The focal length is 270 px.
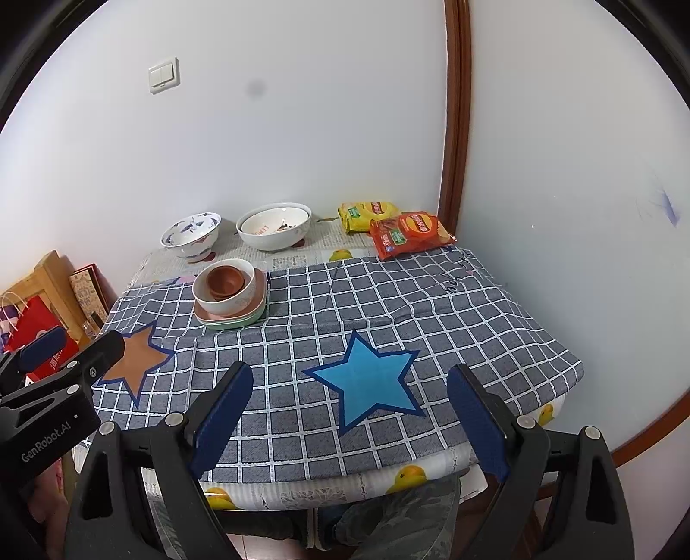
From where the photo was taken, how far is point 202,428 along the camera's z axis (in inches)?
2.66

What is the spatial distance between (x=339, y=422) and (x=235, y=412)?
0.258 m

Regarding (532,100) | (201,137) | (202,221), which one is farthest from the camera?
(202,221)

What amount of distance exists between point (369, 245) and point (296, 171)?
295 millimetres

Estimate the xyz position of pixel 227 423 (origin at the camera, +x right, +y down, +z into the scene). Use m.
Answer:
(-0.046, 0.049, 0.083)

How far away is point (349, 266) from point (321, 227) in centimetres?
21.9

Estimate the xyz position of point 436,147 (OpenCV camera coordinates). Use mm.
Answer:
(264, -449, 700)

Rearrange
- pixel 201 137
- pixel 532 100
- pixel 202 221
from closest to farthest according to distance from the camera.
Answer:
pixel 532 100, pixel 201 137, pixel 202 221

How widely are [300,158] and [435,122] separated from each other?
417 millimetres

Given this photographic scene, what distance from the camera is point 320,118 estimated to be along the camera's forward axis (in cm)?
59.3

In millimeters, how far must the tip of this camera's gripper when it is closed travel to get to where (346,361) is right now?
270

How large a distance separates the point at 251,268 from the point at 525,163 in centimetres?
63.2

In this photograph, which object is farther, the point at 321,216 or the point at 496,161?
the point at 321,216

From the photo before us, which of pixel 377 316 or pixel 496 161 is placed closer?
pixel 377 316

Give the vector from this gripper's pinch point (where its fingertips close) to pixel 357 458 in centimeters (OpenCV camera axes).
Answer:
(0.7, 16.4, 14.8)

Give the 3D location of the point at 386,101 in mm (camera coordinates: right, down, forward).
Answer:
(98, -532, 588)

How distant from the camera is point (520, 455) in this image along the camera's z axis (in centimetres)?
5.6

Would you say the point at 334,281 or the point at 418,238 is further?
the point at 418,238

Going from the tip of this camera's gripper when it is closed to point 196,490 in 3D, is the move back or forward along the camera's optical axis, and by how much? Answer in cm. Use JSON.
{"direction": "back", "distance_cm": 8.4}

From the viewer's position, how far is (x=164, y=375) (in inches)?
13.91

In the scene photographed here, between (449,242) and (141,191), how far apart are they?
888 mm

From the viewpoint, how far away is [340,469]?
26.7 cm

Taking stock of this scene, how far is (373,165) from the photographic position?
708 mm

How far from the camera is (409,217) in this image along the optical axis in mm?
616

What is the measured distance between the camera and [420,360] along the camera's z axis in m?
0.385

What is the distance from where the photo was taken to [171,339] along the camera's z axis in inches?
15.52

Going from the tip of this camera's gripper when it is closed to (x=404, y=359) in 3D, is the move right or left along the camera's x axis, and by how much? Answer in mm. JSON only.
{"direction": "right", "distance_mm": 80}
